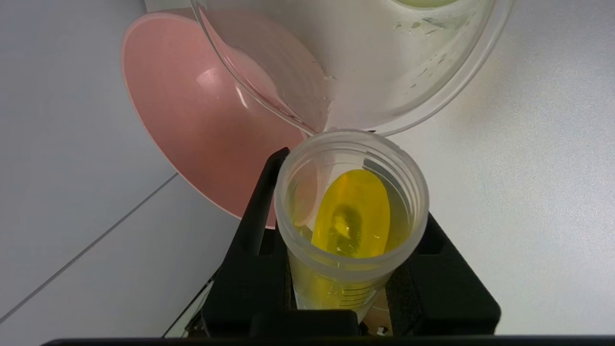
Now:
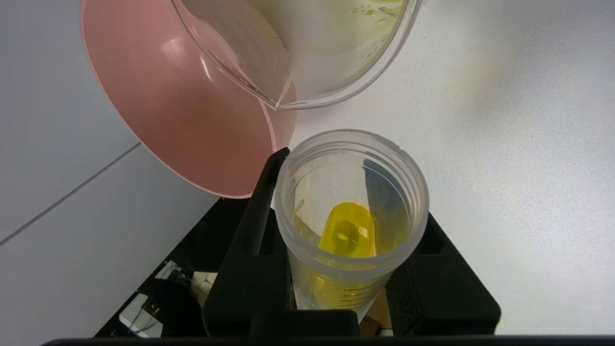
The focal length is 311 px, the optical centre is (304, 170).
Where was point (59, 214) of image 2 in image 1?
[102, 247]
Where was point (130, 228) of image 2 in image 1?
[169, 258]
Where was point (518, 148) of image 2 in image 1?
[606, 165]
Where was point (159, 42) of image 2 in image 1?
[195, 74]
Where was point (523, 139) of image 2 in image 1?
[614, 154]
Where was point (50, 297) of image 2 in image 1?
[94, 329]
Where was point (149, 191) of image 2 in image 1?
[187, 220]
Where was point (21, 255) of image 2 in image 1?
[67, 289]
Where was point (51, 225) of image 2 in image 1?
[94, 258]
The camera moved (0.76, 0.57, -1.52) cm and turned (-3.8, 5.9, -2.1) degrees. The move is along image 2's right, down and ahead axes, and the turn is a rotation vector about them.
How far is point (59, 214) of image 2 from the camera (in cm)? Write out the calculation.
In image 1: (102, 247)
Lens distortion: small
With the camera's turn undone = (102, 247) rotated by (3.8, -5.9, 2.1) degrees = (54, 222)
Shift in y = 222 − 214 = 8 px, too small to triangulate
Estimated depth ≈ 33.0 cm
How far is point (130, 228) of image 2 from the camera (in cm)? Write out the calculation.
In image 1: (169, 258)
Lens distortion: small
With the camera's turn undone = (169, 258) rotated by (3.8, -5.9, 2.1) degrees = (129, 234)
Shift in y = 234 − 228 = 6 px, too small to triangulate
Estimated depth ≈ 47.0 cm
